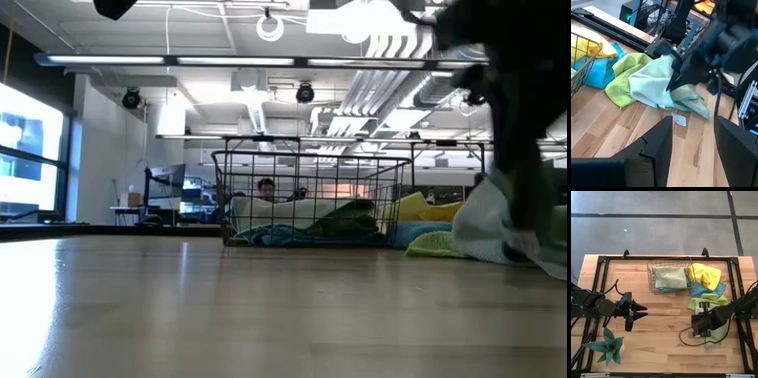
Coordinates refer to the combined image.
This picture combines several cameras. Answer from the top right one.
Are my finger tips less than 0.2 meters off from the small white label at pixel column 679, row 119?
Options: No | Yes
No
